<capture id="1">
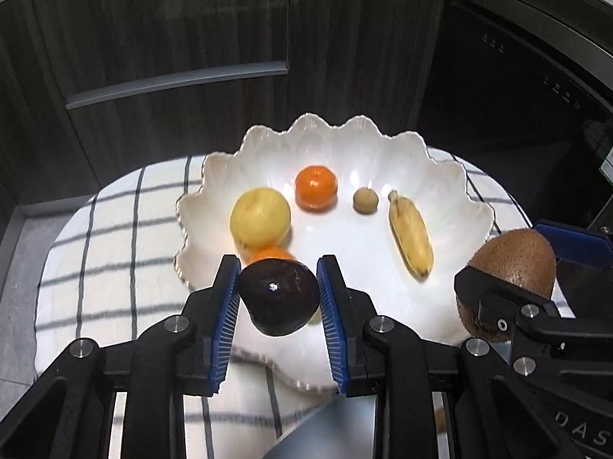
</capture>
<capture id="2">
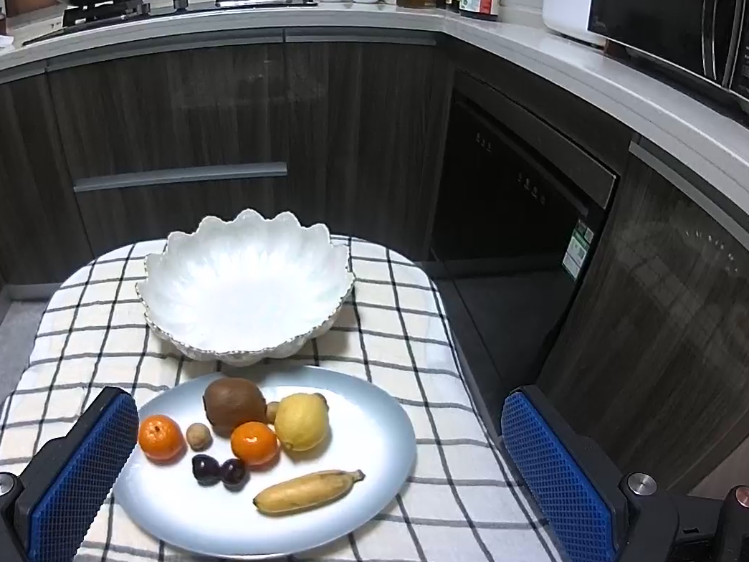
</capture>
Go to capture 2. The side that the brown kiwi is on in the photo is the left.
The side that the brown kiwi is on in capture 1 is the right.
